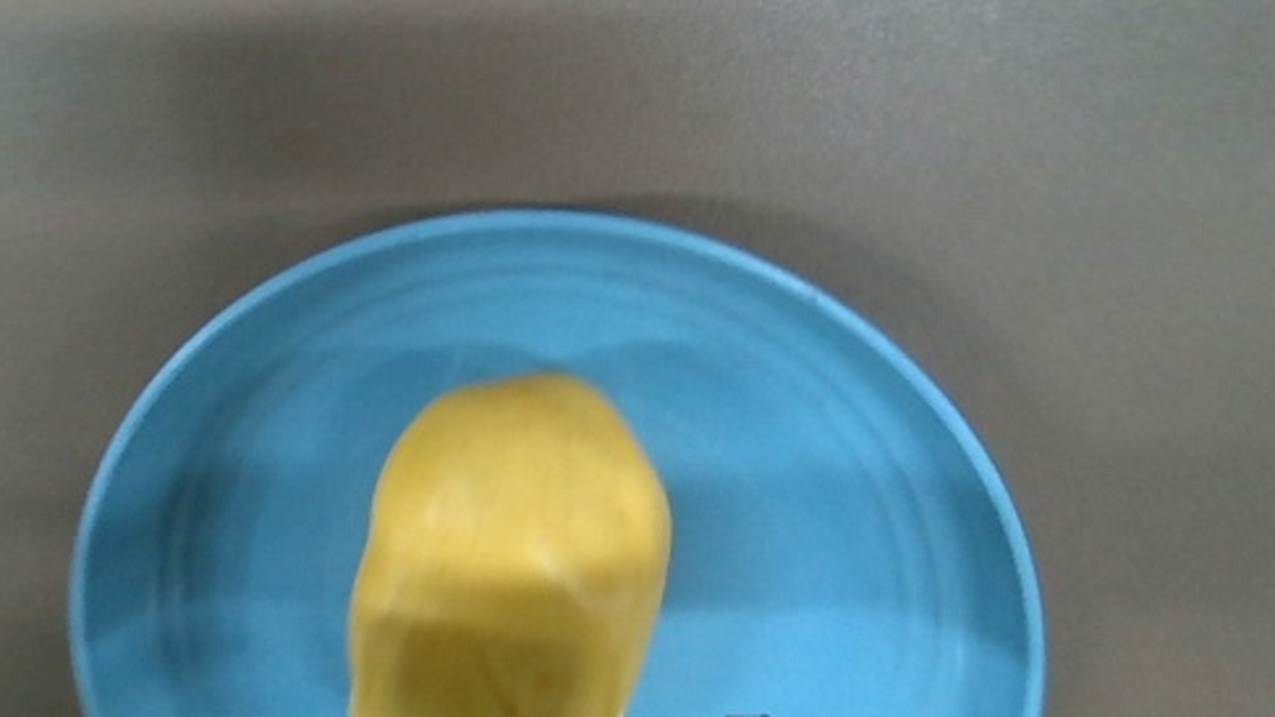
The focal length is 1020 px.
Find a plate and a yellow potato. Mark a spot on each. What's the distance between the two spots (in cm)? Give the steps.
Plate: pixel (849, 603), depth: about 21.1 cm
Yellow potato: pixel (514, 571), depth: about 16.8 cm
Gap across the image: about 7.2 cm
Depth gap = 21.1 - 16.8 = 4.3 cm
Straight-line distance = sqrt(gap across the image^2 + depth gap^2) = sqrt(7.2^2 + 4.3^2) = 8.4 cm
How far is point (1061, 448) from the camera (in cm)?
20.5
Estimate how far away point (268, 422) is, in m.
0.212
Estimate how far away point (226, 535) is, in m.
0.224
